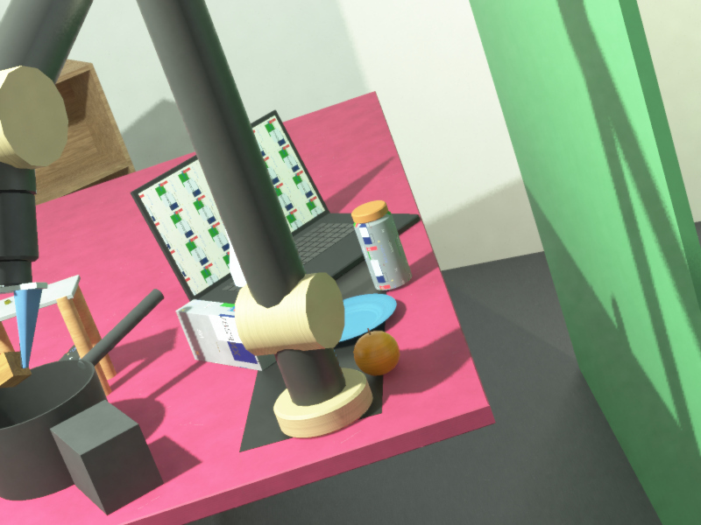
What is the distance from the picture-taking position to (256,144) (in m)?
1.78

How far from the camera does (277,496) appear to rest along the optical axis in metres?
3.68

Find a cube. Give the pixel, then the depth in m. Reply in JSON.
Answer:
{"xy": [11, 369], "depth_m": 1.383}

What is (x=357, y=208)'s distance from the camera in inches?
88.18

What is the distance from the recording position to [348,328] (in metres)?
2.16

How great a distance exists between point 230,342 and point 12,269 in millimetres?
788

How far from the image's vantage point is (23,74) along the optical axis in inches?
54.51

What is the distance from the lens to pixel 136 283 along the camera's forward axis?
8.875 ft

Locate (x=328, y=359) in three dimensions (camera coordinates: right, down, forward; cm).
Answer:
(-2.9, 12.7, 186.6)

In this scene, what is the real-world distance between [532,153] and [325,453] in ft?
4.88

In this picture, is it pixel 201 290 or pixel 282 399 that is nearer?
pixel 282 399

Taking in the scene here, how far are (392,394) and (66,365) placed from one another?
515mm

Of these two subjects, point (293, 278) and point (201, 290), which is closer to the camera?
point (293, 278)

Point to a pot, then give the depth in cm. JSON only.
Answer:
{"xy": [44, 390], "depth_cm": 212.4}

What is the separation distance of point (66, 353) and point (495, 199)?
235.2 cm

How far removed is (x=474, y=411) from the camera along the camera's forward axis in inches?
70.78

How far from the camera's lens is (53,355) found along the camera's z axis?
2.48m

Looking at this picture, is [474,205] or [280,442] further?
[474,205]

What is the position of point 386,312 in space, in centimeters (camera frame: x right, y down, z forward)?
(5.5, 7.6, 214.3)
